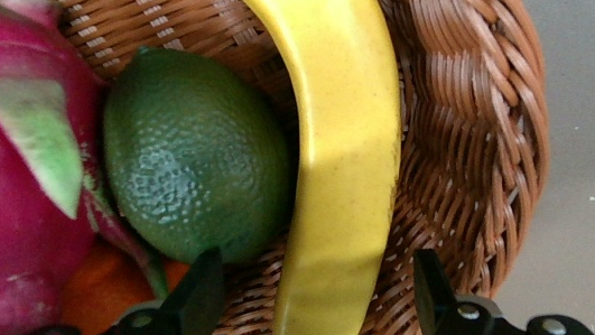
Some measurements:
The physical width of the green fruit comes out to 60 millimetres.
The depth of the green fruit is 136 millimetres.
